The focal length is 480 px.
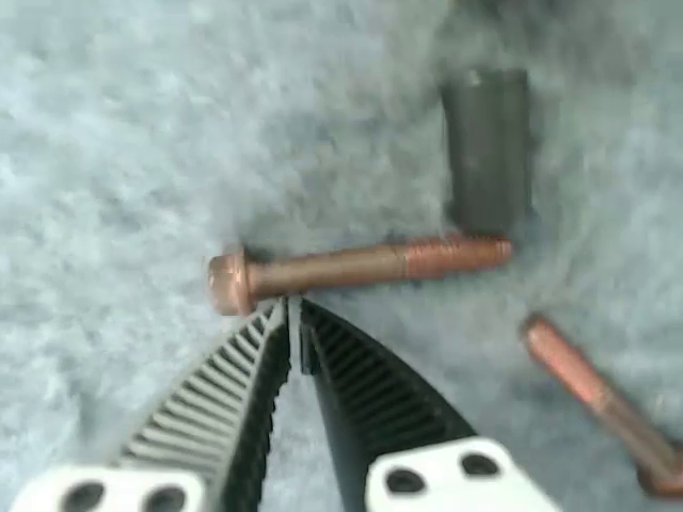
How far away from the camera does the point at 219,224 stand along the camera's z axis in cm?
13.0

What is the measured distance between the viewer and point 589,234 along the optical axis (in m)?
0.130

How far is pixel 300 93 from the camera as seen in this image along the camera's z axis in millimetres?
121

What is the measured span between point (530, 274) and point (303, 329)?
6.5 cm

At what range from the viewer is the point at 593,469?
154 millimetres

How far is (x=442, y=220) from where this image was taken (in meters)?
0.130

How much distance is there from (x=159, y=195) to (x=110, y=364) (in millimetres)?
53

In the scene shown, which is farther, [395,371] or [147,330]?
[147,330]

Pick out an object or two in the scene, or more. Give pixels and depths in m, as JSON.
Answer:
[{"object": "loose black sleeve", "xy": [488, 149], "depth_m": 0.112}, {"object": "copper bolt", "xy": [358, 268], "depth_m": 0.126}]

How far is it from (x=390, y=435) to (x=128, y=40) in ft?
0.354

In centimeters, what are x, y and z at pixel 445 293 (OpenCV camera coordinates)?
(3.1, 1.1, 13.5)

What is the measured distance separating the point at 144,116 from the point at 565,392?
14.1 centimetres

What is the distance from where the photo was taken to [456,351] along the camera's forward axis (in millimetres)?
140

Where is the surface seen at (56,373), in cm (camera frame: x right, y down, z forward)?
(-8.2, 3.5, 14.4)

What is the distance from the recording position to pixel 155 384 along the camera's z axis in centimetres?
14.4

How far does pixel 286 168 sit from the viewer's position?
4.98 inches
